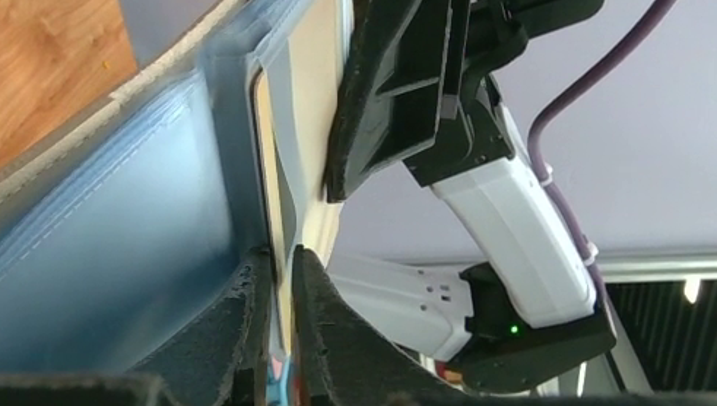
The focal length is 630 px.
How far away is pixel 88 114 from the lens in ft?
0.30

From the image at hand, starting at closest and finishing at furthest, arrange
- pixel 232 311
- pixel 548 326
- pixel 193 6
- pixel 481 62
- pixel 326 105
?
pixel 232 311 < pixel 326 105 < pixel 481 62 < pixel 548 326 < pixel 193 6

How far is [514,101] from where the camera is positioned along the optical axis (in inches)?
28.80

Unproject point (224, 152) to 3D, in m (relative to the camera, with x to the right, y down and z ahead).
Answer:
(-0.027, -0.010, 0.124)

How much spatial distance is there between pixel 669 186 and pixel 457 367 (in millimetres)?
432

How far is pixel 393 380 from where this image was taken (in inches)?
3.01

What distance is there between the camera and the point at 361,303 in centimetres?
49.4

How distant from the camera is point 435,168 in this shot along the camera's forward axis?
1.222ft

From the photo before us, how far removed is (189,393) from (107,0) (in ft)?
2.05

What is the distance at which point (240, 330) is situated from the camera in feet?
0.30

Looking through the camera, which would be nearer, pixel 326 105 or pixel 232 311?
pixel 232 311

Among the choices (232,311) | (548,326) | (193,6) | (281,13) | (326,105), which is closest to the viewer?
(232,311)

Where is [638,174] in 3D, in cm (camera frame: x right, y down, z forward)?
(32.8, -3.4, 78.5)

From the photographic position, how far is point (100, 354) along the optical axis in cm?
10.0

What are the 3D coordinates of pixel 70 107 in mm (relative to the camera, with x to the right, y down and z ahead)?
(-252, -84, 526)

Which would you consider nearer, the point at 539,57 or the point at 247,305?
the point at 247,305

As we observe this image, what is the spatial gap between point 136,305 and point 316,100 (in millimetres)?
74

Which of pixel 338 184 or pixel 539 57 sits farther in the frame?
pixel 539 57

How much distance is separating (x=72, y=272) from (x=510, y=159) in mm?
325

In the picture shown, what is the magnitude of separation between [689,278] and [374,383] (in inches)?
34.97

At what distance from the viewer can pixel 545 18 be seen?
1.023ft

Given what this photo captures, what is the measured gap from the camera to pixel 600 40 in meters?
0.69

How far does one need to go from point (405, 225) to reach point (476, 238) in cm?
38.9
